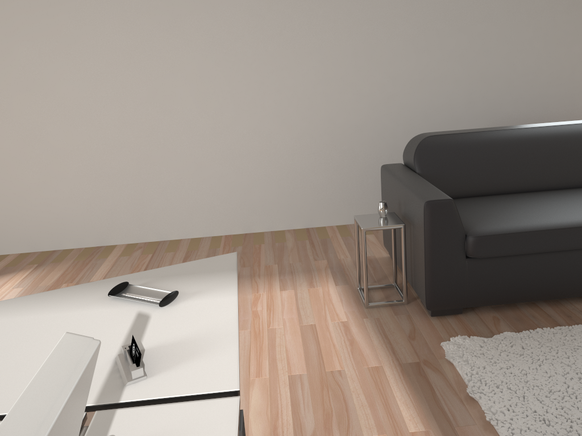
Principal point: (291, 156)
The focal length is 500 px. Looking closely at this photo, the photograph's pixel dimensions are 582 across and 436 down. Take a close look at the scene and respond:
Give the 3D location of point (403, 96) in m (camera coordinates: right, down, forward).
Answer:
(0.90, -0.48, 4.01)

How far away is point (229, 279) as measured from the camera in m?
1.63

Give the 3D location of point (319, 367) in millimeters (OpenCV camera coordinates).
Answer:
(128, 962, 2281)

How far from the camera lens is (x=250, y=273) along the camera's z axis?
3.34m

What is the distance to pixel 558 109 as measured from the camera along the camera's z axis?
4110 mm

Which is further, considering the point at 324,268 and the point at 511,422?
the point at 324,268

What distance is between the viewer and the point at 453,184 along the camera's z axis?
3.07 m

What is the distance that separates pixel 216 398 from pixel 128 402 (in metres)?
0.19

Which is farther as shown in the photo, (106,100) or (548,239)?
(106,100)

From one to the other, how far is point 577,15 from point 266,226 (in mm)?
3010

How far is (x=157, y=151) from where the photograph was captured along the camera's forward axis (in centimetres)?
396

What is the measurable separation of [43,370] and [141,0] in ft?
12.1

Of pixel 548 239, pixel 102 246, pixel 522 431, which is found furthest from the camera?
pixel 102 246

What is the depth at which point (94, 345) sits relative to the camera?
0.51 meters

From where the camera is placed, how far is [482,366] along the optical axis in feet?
7.07

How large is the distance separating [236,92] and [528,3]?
2407 millimetres

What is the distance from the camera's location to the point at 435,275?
8.35ft

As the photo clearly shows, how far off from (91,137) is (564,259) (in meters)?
3.32

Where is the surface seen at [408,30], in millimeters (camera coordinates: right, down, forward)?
(918, -981, 3913)

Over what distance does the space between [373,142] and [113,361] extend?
122 inches

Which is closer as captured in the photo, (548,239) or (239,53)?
(548,239)

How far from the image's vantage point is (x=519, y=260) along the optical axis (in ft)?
8.41

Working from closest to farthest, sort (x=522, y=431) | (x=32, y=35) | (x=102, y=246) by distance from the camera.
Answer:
1. (x=522, y=431)
2. (x=32, y=35)
3. (x=102, y=246)
